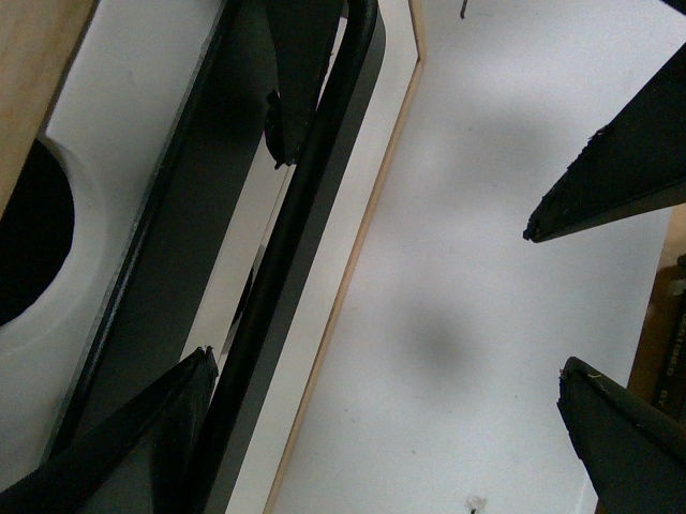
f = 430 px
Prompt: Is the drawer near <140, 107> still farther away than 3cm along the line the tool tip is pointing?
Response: no

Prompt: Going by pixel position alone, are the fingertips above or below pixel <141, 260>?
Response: below

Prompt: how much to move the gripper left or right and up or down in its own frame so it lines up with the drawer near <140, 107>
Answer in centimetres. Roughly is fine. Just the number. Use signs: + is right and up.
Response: -5, 5

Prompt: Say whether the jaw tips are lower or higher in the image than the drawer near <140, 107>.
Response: lower

